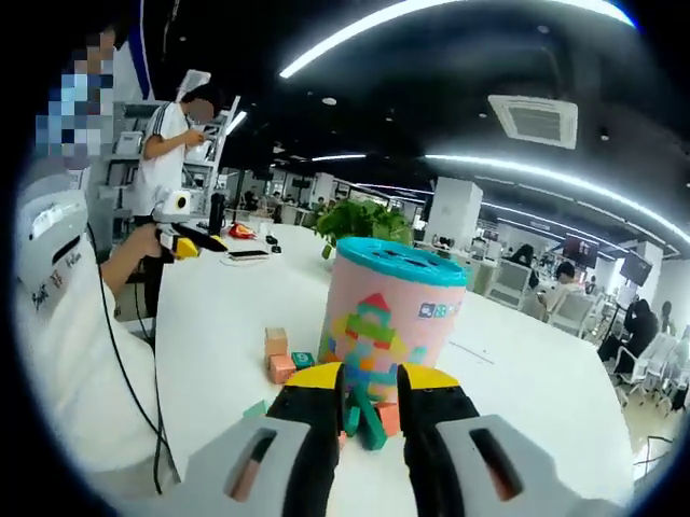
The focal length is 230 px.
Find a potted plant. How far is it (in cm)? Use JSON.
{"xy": [350, 218], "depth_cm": 74.2}
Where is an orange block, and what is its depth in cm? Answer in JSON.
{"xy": [386, 409], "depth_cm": 23.7}
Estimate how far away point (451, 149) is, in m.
3.62
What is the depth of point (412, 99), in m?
2.42
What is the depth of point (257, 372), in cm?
28.1
